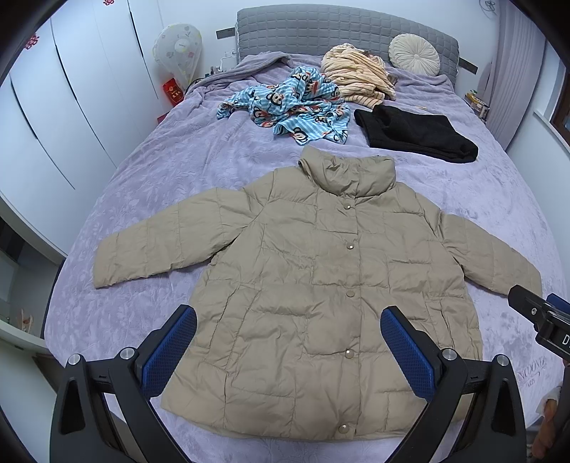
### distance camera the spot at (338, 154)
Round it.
56 centimetres

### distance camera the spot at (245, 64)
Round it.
92 centimetres

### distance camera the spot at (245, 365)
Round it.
29 centimetres

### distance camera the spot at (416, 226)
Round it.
42 centimetres

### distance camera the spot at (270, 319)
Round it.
33 centimetres

